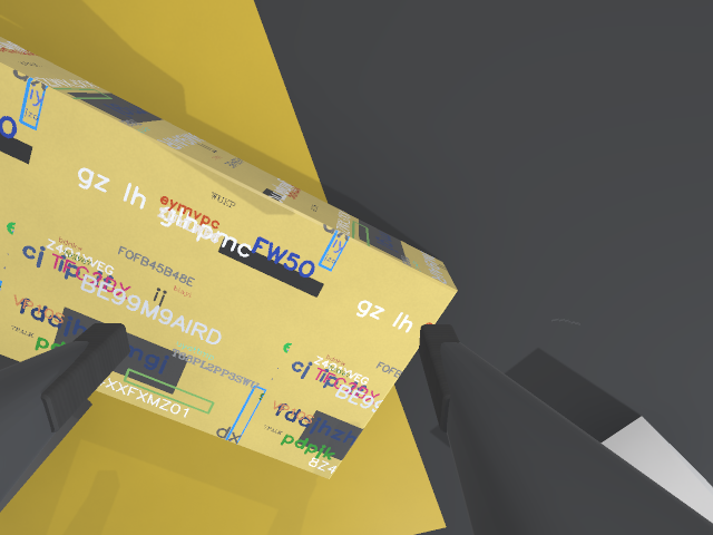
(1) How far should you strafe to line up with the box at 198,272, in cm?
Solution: Best guess: 2.9 cm left.
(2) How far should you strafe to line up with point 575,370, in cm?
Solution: Best guess: 11.6 cm right.
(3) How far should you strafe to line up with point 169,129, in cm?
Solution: Best guess: 3.8 cm left.
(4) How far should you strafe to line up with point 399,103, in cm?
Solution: Best guess: 3.6 cm right.
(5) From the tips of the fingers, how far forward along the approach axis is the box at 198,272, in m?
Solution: Roughly 0.030 m.
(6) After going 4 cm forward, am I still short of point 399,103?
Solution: yes
